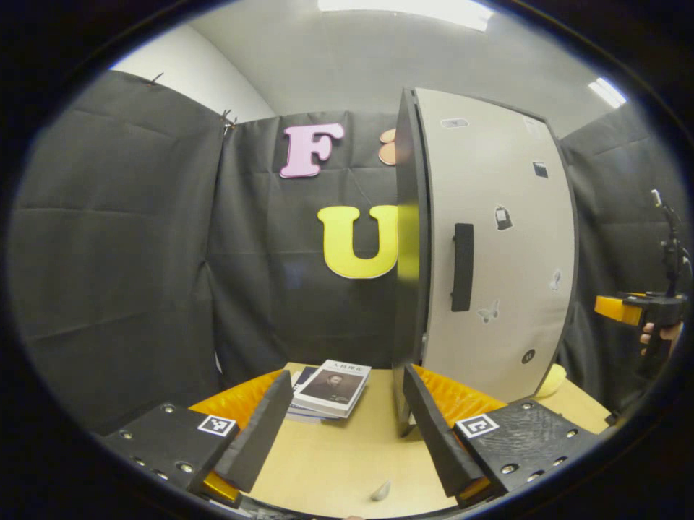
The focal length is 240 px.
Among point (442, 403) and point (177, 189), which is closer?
point (442, 403)

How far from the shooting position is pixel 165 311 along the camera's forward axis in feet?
2.131

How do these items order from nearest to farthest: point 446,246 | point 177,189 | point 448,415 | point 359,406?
point 448,415 → point 446,246 → point 359,406 → point 177,189

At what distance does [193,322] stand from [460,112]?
46.00 inches

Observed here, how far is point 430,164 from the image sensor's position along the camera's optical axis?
0.358m

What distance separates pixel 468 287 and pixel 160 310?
0.958 m

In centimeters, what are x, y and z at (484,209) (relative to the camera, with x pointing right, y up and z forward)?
(24.4, 10.2, 34.9)

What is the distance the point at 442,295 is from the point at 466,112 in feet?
1.457

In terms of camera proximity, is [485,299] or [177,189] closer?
[485,299]

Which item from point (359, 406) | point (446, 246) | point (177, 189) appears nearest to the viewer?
point (446, 246)

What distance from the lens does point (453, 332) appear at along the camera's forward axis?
1.217 feet

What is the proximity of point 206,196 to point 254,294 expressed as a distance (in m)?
0.561

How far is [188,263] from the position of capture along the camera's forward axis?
0.789 m

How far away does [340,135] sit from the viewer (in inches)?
38.08

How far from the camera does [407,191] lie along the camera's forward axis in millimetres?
482

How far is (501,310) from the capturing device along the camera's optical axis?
358mm

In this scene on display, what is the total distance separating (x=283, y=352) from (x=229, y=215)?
72.9 cm

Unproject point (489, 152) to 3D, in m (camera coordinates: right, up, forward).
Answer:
(0.285, 0.246, 0.350)

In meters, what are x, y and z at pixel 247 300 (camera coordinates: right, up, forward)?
(-0.424, -0.197, 0.907)

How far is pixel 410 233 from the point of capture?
1.549ft

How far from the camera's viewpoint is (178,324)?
2.275 ft

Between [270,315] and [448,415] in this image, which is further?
[270,315]

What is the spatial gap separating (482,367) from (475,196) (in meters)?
0.392
